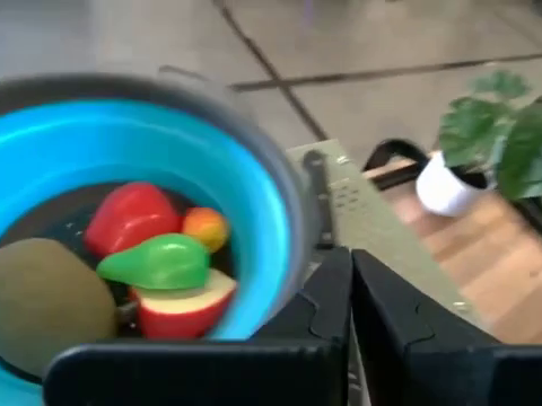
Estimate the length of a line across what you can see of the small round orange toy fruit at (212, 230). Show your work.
Actual size: about 3.2 cm
Edges: (187, 213), (226, 240)
Size in the image = sqrt((226 - 187)^2 + (240 - 213)^2) = 47 px
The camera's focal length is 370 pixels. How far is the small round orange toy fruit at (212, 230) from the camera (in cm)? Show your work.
Depth = focal length * actual size / size in the image = 370 * 3.2 / 47 = 25.2 cm
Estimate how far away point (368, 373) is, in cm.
8.3
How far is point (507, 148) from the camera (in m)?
0.417
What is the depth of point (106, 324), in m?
0.180
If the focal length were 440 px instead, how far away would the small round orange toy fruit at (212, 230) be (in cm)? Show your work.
Depth = focal length * actual size / size in the image = 440 * 3.2 / 47 = 30.0 cm
